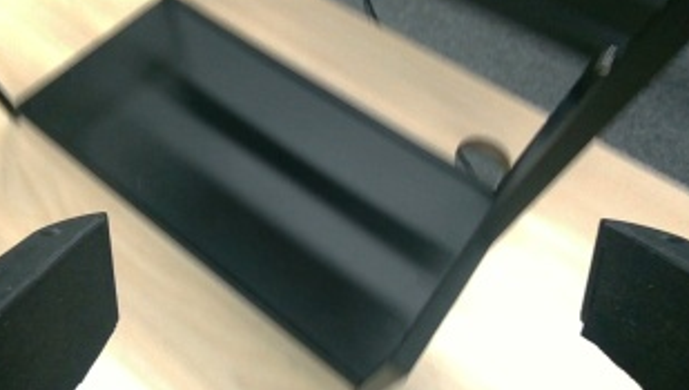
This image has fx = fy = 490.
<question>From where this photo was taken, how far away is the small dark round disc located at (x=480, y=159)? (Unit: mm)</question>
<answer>517 mm</answer>
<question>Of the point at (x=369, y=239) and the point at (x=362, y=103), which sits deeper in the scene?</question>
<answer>the point at (x=362, y=103)</answer>
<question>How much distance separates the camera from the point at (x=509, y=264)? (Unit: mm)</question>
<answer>452 mm</answer>
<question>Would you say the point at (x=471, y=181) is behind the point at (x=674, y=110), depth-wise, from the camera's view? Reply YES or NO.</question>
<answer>NO</answer>
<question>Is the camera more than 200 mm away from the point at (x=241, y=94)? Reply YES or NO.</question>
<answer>YES</answer>
